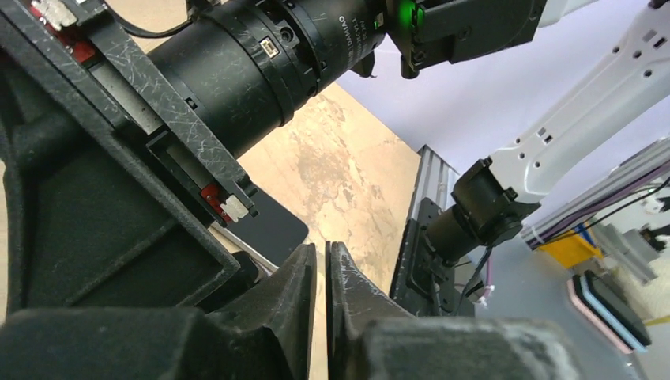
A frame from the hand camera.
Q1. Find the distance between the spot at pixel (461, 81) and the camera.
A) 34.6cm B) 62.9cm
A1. B

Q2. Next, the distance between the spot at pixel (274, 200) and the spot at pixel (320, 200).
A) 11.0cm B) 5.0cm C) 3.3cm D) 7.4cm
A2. D

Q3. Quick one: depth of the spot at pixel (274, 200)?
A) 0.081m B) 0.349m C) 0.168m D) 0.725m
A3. B

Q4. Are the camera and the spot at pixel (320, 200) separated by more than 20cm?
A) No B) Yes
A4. B

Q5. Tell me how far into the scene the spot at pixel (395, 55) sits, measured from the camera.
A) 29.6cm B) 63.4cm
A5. B

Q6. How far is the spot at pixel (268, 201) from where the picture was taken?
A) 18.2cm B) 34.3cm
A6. B

